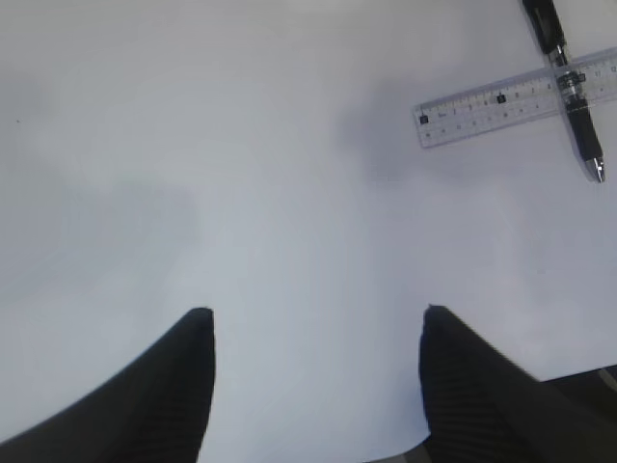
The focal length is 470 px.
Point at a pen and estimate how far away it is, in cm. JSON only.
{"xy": [571, 89], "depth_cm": 30.9}
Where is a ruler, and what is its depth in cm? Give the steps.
Position in the image: (523, 98)
Edges: (513, 77), (525, 121)
Apparent size = √((525 - 513)² + (121 - 77)²) = 46 px
Physical size ≈ 3.0 cm
Distance from the camera = focal length × physical size / apparent size = 470 × 3.0 / 46 = 30.7 cm
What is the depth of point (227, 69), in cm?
31.7
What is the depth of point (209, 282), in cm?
31.2
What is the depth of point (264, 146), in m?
0.315
